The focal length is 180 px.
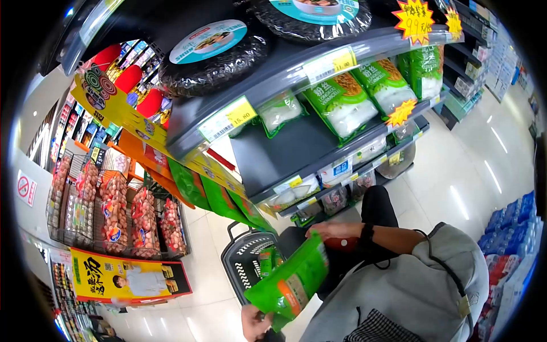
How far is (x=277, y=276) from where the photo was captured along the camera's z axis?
0.962 feet

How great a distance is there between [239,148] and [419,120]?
0.83 m

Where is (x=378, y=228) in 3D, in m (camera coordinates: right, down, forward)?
(0.265, 0.143, 0.414)

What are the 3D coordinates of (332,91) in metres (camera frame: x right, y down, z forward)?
(0.139, -0.234, 0.427)

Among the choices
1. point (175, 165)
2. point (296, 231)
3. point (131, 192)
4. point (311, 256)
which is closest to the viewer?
point (175, 165)

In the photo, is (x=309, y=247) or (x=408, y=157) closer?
(x=309, y=247)

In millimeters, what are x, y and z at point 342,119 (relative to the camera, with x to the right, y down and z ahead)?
(164, -155, 437)

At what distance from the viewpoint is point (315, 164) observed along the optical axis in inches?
19.40

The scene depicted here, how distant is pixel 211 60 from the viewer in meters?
0.19

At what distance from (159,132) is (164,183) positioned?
0.10m

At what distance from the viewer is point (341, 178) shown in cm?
64.7

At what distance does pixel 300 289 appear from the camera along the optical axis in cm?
30.3

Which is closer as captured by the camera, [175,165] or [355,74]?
[175,165]

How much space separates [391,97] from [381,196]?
0.47m

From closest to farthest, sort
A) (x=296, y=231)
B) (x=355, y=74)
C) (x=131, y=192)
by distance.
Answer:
(x=355, y=74) < (x=296, y=231) < (x=131, y=192)

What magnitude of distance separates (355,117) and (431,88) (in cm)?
34.4

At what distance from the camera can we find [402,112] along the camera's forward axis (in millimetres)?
421

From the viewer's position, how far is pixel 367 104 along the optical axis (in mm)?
431

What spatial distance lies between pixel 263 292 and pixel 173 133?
319 millimetres

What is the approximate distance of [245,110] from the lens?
238 mm

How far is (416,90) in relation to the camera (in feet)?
1.31

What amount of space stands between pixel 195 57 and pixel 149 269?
5.212ft

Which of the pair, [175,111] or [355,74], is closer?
[175,111]
